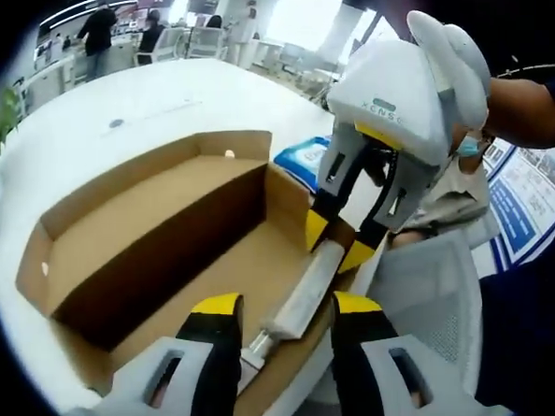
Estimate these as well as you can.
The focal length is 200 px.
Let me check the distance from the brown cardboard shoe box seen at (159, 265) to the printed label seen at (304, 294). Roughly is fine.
About 14 cm.

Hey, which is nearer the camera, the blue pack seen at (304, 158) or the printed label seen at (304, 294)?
The printed label.

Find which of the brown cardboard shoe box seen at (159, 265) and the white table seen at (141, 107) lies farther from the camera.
The white table.

